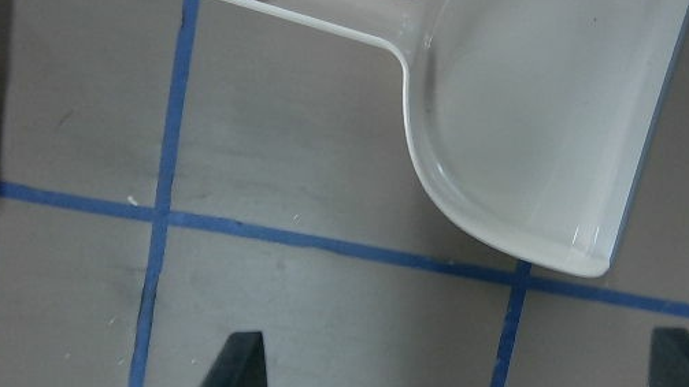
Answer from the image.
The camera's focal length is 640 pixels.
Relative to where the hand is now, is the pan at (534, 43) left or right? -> right
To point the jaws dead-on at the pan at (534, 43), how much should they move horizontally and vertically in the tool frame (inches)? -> right: 2.4in, then up: 2.8in
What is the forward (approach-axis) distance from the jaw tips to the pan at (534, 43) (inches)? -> about 10.6in
